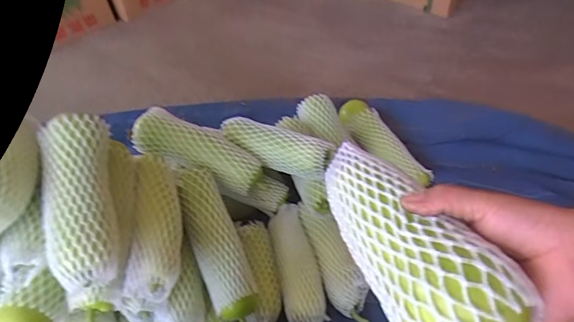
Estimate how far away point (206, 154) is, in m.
0.690
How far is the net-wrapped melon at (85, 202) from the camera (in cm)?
52.7
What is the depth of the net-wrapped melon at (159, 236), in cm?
60.3
